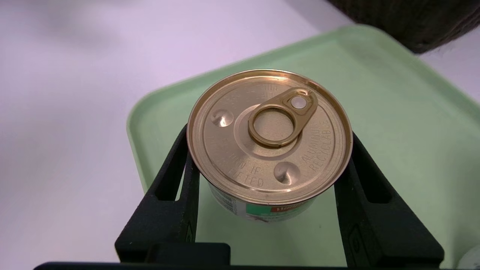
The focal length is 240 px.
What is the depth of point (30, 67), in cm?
25.1
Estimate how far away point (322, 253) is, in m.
0.15
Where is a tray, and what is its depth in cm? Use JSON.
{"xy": [414, 116], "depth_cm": 20.8}
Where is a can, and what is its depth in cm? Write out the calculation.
Location: (270, 135)
Edge pixels: (205, 177), (338, 102)
Size in the image = √((338 − 205)² + (177 − 102)²) = 153 px
Real size ≈ 6.5 cm
Depth = focal length × real size / size in the image = 240 × 6.5 / 153 = 10.2 cm
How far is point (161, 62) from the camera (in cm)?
25.3
